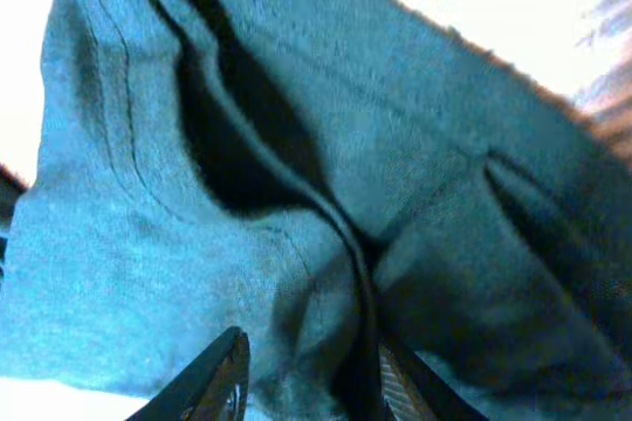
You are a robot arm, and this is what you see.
### If I want the fingers aimed exactly at the dark fabric located at column 293, row 150, how do I shift them without going forward, in cm?
left: 0, then up: 4

